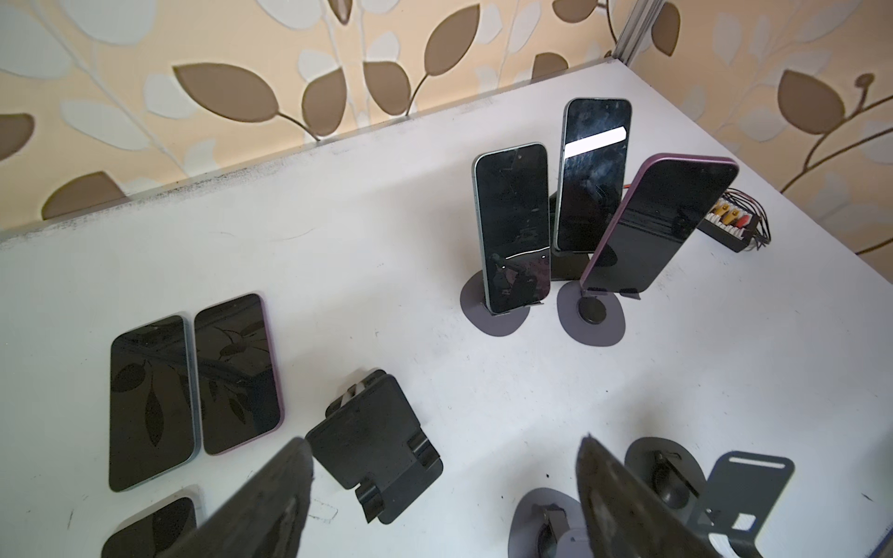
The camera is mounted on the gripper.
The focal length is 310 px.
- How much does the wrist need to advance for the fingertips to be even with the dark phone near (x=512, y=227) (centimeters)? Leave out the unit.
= 21.7
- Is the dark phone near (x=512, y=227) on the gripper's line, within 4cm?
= Nope
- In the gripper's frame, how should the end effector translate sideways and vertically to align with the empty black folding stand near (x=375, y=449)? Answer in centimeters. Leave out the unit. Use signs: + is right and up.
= (-5.3, -12.5)
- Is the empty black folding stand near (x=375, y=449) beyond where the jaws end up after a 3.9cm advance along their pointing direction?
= Yep
